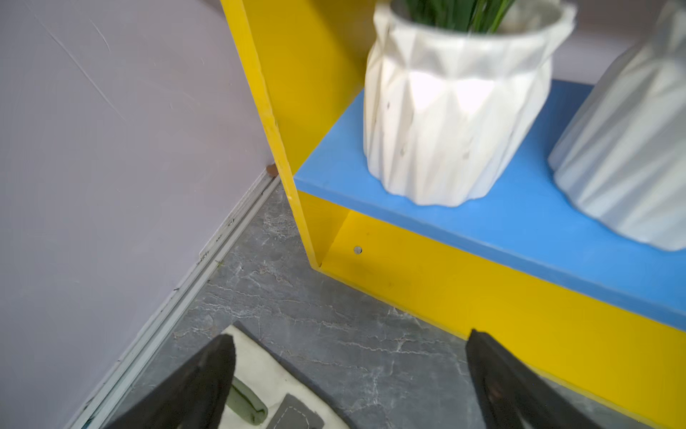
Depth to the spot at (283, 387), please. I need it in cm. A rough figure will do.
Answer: The z-distance from the camera to the spot at (283, 387) is 21cm.
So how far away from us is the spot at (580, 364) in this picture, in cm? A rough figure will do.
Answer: Along the camera's viewing axis, the spot at (580, 364) is 21cm out.
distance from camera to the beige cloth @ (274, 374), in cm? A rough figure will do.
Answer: The estimated depth of the beige cloth @ (274, 374) from the camera is 21cm.
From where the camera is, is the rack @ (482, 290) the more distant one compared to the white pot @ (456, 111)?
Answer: yes
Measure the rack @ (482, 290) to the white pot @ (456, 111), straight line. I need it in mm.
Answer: Measured point to point, the rack @ (482, 290) and the white pot @ (456, 111) are 206mm apart.
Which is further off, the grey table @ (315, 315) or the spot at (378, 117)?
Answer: When the grey table @ (315, 315) and the spot at (378, 117) are compared by camera distance, the farther is the grey table @ (315, 315).
